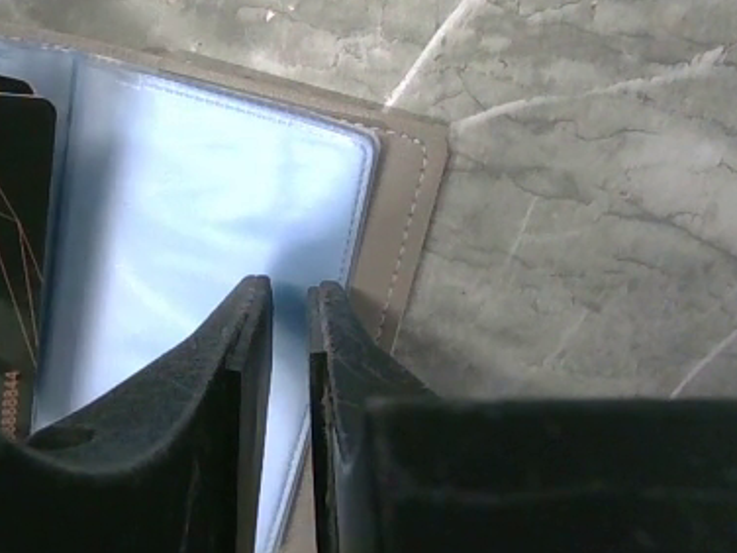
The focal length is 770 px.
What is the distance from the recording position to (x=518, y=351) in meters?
0.15

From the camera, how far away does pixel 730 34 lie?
0.424 ft

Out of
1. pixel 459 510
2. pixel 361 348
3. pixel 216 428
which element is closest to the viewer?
pixel 459 510

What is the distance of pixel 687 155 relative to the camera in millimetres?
137

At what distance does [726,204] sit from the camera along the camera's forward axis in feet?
0.46

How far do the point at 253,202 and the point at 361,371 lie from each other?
0.06 meters

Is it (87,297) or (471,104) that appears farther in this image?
(87,297)

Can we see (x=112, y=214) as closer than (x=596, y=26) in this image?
No

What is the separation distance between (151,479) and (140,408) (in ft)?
0.12

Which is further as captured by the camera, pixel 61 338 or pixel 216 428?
pixel 61 338

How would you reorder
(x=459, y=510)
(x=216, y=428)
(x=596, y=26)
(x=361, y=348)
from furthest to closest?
1. (x=596, y=26)
2. (x=361, y=348)
3. (x=216, y=428)
4. (x=459, y=510)

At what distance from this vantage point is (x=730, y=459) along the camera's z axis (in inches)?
1.34

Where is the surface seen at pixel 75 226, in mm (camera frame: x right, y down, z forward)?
(-62, -10, 158)

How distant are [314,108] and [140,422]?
82 mm

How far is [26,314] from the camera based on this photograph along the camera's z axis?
0.16 meters

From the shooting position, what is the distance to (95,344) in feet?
0.55

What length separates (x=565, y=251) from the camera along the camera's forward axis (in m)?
0.15

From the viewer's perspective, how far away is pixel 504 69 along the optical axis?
137mm

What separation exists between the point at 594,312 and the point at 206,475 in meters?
0.10

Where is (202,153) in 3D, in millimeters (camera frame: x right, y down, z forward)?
(-33, -24, 149)

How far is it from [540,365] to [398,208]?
4.1cm

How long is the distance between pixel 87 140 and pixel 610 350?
0.363ft

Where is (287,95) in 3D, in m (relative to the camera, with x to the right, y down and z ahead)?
(-0.016, -0.035, 0.146)
